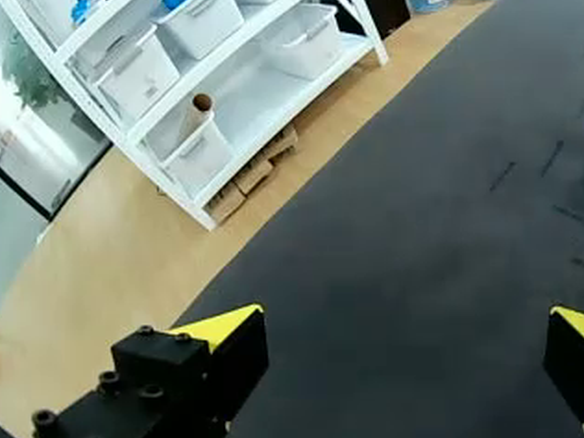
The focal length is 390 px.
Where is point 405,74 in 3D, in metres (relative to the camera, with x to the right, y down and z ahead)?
(0.475, -0.625, 1.547)

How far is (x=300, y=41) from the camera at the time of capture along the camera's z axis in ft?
4.739

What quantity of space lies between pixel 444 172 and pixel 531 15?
30.3 centimetres

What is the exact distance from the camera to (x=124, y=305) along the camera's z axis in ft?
5.551

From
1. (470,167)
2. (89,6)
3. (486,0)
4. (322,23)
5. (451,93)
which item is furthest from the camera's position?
(486,0)

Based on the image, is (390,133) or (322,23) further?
(322,23)

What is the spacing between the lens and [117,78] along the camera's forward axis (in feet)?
3.810

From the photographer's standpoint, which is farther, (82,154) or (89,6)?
(82,154)

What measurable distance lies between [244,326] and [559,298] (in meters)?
0.247

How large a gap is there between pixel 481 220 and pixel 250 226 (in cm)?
126.8

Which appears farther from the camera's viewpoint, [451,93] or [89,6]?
[89,6]

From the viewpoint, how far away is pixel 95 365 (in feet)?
5.271

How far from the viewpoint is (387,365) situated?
0.288m

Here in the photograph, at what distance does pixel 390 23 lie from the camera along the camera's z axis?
5.688 ft

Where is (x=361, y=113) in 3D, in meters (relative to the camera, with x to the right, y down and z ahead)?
(0.279, -0.435, 1.547)

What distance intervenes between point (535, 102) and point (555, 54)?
0.094 metres

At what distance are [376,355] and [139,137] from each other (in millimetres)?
1240

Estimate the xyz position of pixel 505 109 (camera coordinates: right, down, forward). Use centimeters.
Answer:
(22.1, -11.4, 35.2)

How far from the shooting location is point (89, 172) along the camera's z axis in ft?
9.055

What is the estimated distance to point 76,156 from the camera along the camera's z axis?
267.3 cm

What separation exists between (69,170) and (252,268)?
9.460 ft

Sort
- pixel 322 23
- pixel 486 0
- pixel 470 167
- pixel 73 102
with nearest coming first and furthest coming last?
pixel 470 167 < pixel 322 23 < pixel 486 0 < pixel 73 102

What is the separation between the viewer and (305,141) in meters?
1.629
